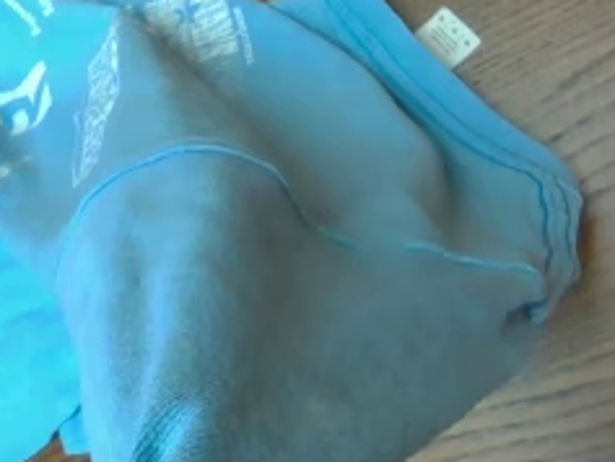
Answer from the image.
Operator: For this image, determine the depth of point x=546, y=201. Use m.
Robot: around 0.398 meters
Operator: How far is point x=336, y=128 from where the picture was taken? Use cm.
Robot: around 39.7 centimeters
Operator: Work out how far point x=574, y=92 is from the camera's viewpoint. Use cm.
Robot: around 40.6 centimeters
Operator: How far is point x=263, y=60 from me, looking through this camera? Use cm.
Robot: around 41.4 centimeters
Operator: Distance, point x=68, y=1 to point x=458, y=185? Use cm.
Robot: around 23.3 centimeters
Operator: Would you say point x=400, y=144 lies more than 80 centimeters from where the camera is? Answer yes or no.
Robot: no
